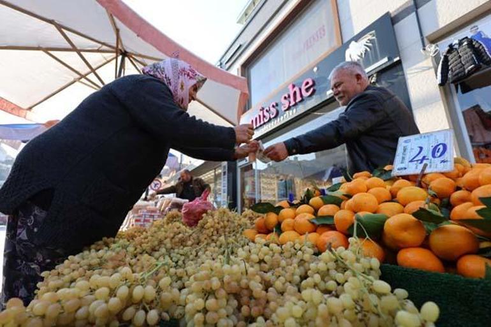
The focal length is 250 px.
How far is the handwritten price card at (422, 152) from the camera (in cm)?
91.3
